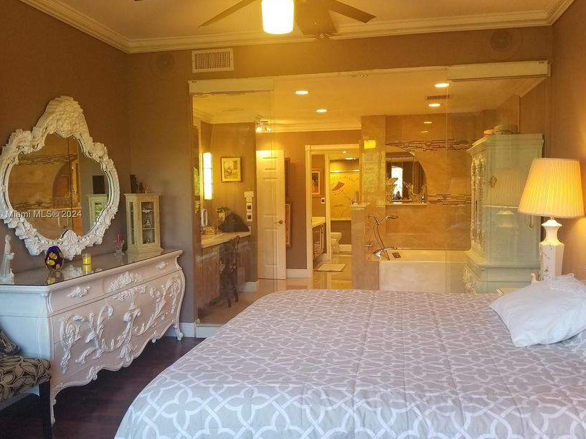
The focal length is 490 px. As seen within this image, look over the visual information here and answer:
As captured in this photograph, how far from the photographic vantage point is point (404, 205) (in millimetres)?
7140

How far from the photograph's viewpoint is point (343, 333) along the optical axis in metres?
2.17

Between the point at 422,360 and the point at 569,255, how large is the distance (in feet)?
7.17

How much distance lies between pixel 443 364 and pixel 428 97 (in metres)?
4.57

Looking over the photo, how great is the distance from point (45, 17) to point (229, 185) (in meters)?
2.14

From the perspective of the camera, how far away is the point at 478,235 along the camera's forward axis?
418cm

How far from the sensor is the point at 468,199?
437 cm

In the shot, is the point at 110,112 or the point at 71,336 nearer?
the point at 71,336

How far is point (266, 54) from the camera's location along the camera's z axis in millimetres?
4234

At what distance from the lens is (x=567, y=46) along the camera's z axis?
348cm

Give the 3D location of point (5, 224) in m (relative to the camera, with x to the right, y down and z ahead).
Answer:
(-1.82, 0.03, 3.06)

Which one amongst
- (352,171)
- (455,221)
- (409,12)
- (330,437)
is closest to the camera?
(330,437)

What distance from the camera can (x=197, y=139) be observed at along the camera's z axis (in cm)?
457

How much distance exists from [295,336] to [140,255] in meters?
2.26

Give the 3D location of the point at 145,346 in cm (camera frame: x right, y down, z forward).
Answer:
(-119, 102, 392)

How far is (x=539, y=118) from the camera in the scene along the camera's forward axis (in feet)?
13.0

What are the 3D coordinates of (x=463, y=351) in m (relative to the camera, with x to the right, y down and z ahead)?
(0.67, 0.52, 1.91)

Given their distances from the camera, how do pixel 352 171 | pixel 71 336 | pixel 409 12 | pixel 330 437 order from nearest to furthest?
1. pixel 330 437
2. pixel 71 336
3. pixel 409 12
4. pixel 352 171

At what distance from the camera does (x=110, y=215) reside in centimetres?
408

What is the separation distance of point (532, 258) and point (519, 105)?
127 cm

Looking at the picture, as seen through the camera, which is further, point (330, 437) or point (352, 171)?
point (352, 171)

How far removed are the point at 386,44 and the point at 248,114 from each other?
4.63ft

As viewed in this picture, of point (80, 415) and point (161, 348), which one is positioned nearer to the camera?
point (80, 415)
